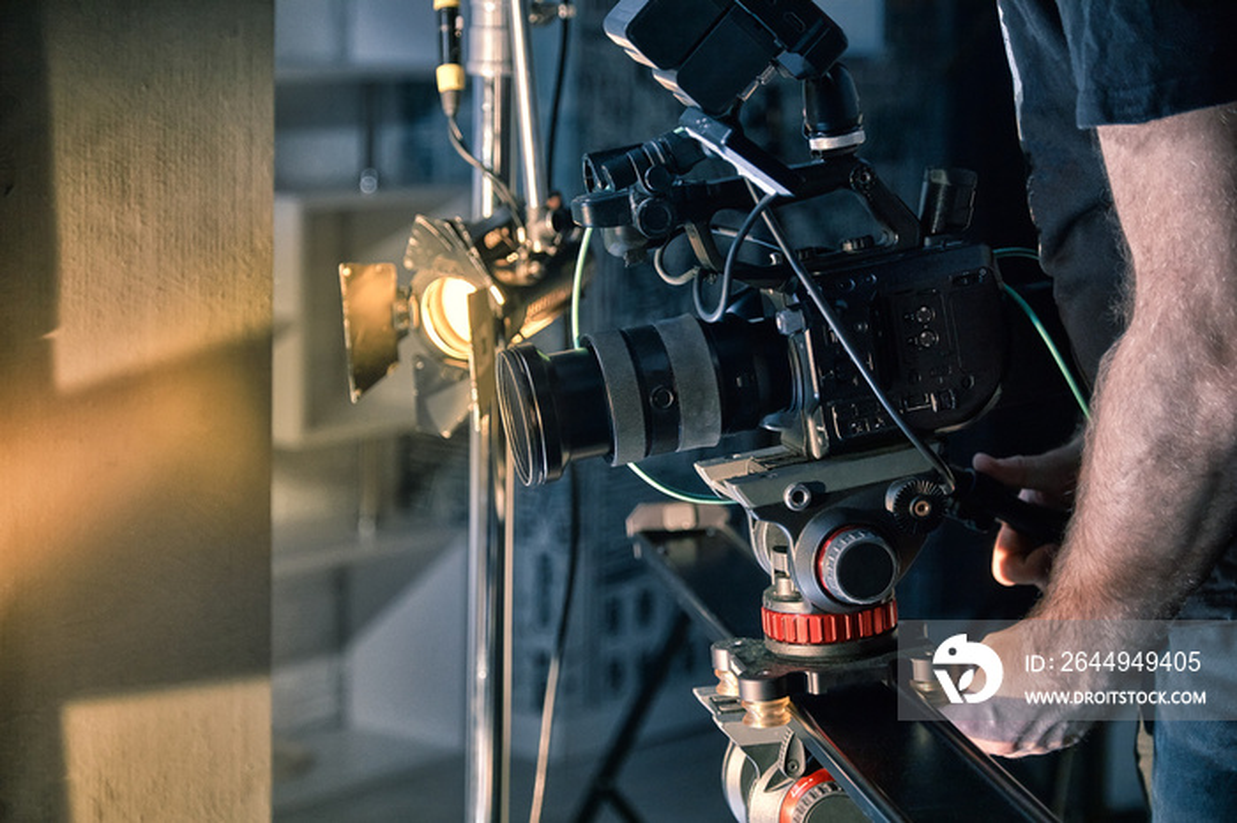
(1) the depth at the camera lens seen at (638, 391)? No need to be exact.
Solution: 93 centimeters.
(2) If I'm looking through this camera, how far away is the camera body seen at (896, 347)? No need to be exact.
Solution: 92 centimeters.
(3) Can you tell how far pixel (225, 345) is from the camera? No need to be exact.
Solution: 115 centimeters.
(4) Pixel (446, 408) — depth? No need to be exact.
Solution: 121 centimeters.
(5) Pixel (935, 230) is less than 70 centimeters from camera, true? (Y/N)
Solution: N.
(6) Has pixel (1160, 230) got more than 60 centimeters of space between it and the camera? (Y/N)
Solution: Y.
